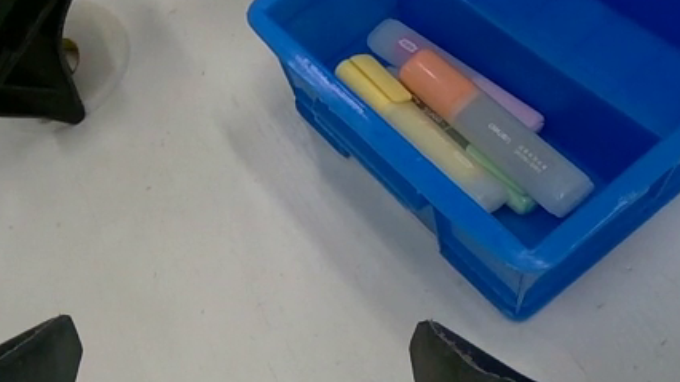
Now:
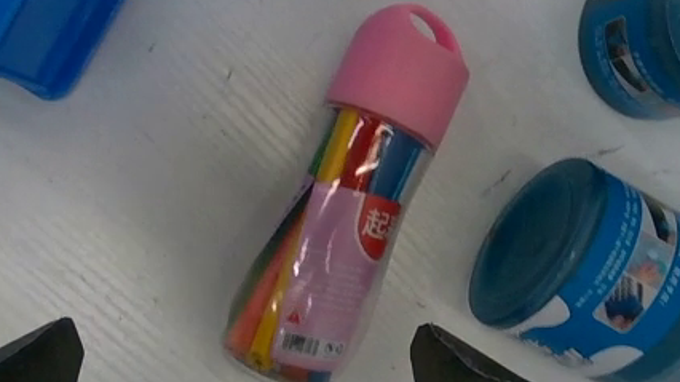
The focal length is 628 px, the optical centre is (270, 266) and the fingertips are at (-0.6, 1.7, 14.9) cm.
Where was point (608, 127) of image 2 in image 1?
out of view
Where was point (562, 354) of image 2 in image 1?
out of view
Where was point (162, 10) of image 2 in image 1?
[614, 282]
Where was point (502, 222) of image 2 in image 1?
out of view
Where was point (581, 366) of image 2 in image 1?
out of view
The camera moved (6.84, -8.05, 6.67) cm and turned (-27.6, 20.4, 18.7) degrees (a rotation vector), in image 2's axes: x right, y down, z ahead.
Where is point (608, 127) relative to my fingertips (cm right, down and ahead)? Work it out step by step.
Match in image 1: out of view, so can't triangulate
Estimated depth ≈ 24.0 cm
Right of the camera ≈ 13.1 cm
Down from the camera ≈ -5.4 cm
Offset = (right, down, depth) - fingertips = (13.1, -5.4, 24.0) - (-0.6, 1.7, 14.9) = (13.7, -7.1, 9.1) cm
Between the fingers? no
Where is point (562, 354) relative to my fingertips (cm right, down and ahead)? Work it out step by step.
Match in image 1: out of view, so can't triangulate
Estimated depth ≈ 20.1 cm
Right of the camera = (x - centre x) * depth / focal length = (562 - 270) * 20.1 / 628 = 9.3 cm
Down from the camera = (y - centre y) * depth / focal length = (354 - 266) * 20.1 / 628 = 2.8 cm
Offset = (right, down, depth) - fingertips = (9.3, 2.8, 20.1) - (-0.6, 1.7, 14.9) = (9.9, 1.1, 5.2) cm
Between the fingers? no
